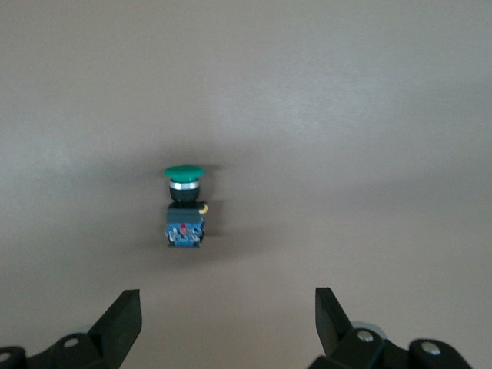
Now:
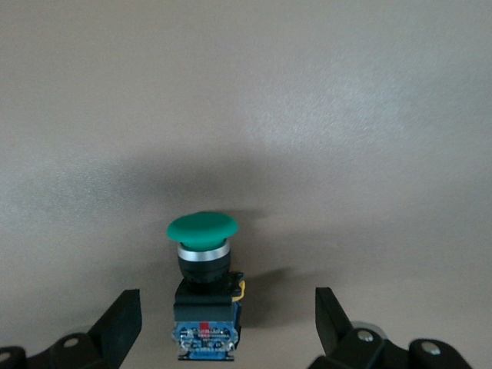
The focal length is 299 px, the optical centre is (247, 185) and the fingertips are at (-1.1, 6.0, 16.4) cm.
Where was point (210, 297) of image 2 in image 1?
[187, 210]
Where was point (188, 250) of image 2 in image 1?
[175, 182]
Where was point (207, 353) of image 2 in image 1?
[184, 242]
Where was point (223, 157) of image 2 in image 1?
[197, 133]
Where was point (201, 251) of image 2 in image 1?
[183, 183]
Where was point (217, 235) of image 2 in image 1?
[192, 175]
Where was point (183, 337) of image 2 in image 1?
[170, 232]
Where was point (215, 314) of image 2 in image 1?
[190, 220]
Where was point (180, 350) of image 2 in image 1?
[168, 241]
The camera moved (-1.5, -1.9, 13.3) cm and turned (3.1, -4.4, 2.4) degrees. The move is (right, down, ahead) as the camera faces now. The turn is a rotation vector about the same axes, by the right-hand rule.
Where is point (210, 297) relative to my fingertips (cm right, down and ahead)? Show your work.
In image 1: (187, 210)
Lens distortion: small
With the camera's turn undone = (187, 210) rotated by (-3.1, 4.4, -2.4) degrees = (212, 228)
Shift in y = 228 - 297 = -69 px
Pixels from centre = 228 - 185 = 43 px
Depth = (focal length * move down - pixels from centre * move ahead) / shift = (299 * (-1.9) - 43 * 13.3) / (-69) = (-568.1 - 571.9) / (-69) = -1140 / (-69) = 16.5 cm
Right of the camera = (x - centre x) * depth / focal length = (210 - 247) * 16.5 / 299 = -2.0 cm
Down from the camera = (y - centre y) * depth / focal length = (297 - 185) * 16.5 / 299 = 6.2 cm
From the fingertips = (right, down, depth) - fingertips = (-2.0, 6.2, 16.5) - (-1.1, 6.0, 16.4) = (-0.9, 0.2, 0.1) cm
Is that point where the fingertips would close? yes
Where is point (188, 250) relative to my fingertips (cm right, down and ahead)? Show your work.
In image 1: (175, 182)
Lens distortion: small
With the camera's turn undone = (175, 182) rotated by (-3.1, 4.4, -2.4) degrees = (199, 201)
Shift in y = 201 - 250 = -49 px
Pixels from centre = 201 - 185 = 16 px
Depth = (focal length * move down - pixels from centre * move ahead) / shift = (299 * (-1.9) - 16 * 13.3) / (-49) = (-568.1 - 212.8) / (-49) = -780.9 / (-49) = 15.9 cm
Right of the camera = (x - centre x) * depth / focal length = (188 - 247) * 15.9 / 299 = -3.1 cm
Down from the camera = (y - centre y) * depth / focal length = (250 - 185) * 15.9 / 299 = 3.5 cm
From the fingertips = (right, down, depth) - fingertips = (-3.1, 3.5, 15.9) - (-1.1, 6.0, 16.4) = (-2.0, -2.5, -0.5) cm
Is that point where the fingertips would close? no
